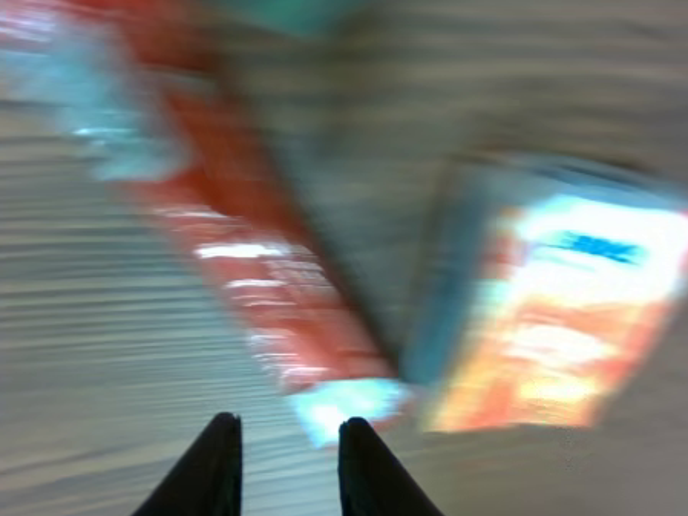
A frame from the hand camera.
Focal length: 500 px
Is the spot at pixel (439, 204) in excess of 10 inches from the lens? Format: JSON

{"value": false}

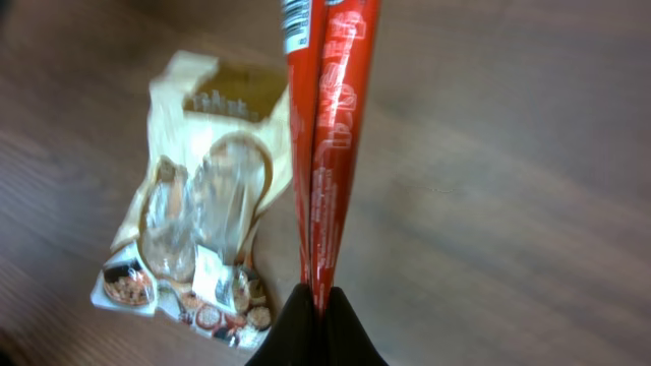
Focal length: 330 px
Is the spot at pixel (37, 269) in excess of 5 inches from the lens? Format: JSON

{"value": true}

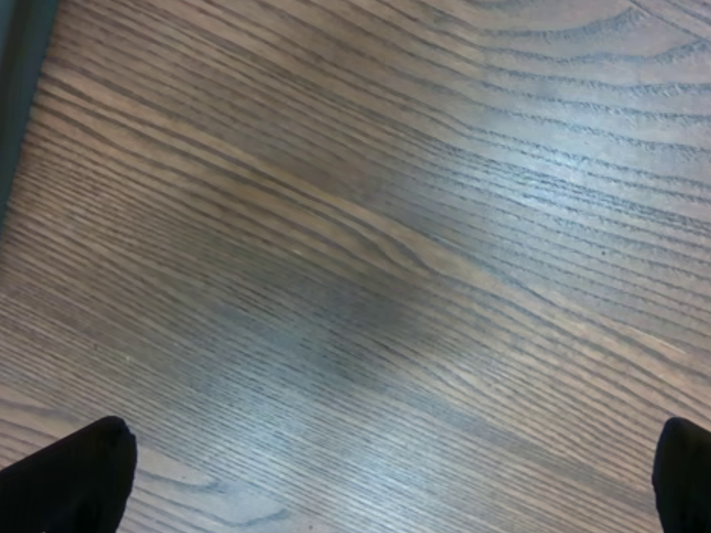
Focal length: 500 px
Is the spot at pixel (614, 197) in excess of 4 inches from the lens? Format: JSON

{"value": true}

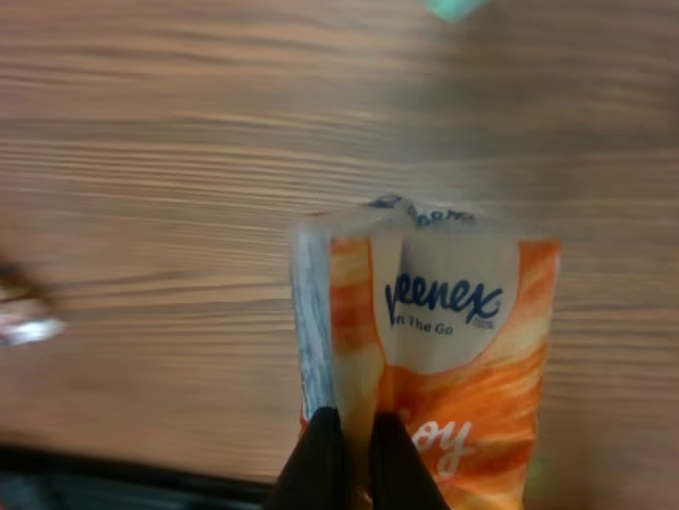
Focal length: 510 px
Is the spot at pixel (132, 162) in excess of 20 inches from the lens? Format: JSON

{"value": false}

